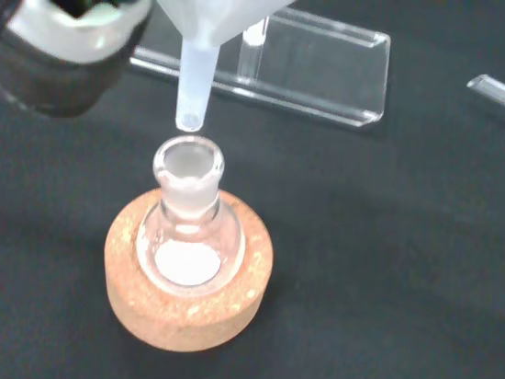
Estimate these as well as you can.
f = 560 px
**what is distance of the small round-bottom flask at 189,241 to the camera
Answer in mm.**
Approx. 245 mm.

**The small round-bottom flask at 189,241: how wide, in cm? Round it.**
Approx. 4 cm.

